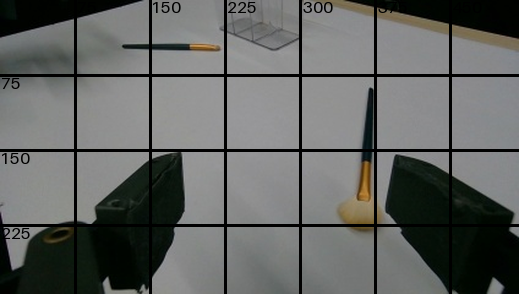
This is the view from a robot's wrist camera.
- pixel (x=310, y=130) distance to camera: 9.4 inches.
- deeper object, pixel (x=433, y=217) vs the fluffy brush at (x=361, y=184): The fluffy brush at (x=361, y=184).
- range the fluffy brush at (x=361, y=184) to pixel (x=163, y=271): 5.7 inches.
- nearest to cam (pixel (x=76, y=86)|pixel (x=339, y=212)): Pixel (x=339, y=212).
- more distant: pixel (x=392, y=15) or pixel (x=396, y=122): Pixel (x=392, y=15).
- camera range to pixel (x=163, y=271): 6.4 inches.
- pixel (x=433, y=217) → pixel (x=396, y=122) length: 7.4 inches.
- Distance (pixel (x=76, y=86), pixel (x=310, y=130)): 11.7 inches.
